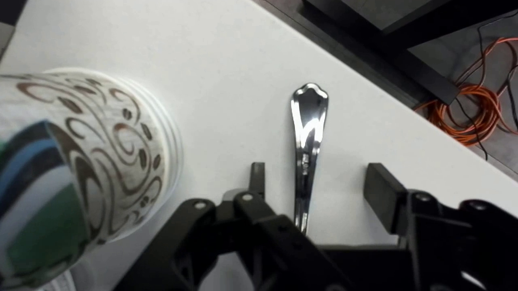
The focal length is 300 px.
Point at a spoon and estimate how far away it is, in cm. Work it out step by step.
Location: (307, 153)
Edge pixels: (294, 216), (312, 83)
Span in the image = √((312 − 294)² + (216 − 83)²) = 134 px
True span ≈ 7.6 cm
Depth = focal length × true span / span in the image = 300 × 7.6 / 134 = 17.0 cm
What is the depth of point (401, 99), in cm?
101.8
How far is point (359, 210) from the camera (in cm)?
17.7
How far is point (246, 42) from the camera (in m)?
0.161
